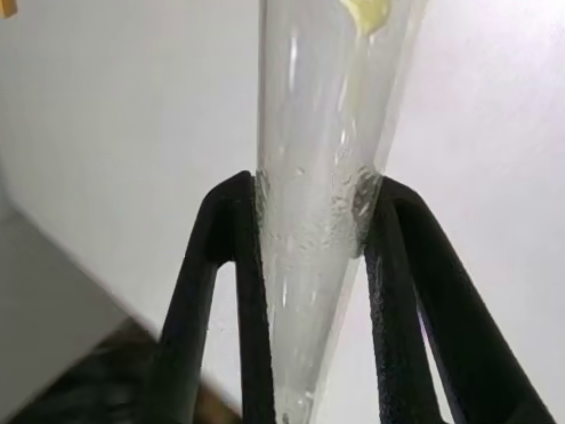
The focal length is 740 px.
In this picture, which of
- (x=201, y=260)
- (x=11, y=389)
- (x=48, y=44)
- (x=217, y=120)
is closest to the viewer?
(x=201, y=260)

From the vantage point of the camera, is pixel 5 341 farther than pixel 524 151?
Yes

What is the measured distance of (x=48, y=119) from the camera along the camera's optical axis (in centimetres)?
59.4

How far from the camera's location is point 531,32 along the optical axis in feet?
0.88

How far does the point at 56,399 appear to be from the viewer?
2.56 metres

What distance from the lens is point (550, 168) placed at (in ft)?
0.97

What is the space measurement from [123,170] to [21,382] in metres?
0.59

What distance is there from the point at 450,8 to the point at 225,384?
448 mm

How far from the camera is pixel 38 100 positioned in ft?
1.93

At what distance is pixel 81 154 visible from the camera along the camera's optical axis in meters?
0.58

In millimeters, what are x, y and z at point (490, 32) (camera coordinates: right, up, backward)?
(77, 67, -279)

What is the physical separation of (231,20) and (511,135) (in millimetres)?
154

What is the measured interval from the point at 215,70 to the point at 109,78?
11.6 cm

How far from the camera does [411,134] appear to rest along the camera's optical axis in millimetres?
335

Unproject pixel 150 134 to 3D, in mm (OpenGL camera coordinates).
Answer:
(-89, 52, -493)

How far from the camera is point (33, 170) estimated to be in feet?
2.23

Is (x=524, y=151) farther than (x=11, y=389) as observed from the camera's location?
No

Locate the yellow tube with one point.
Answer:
(332, 103)
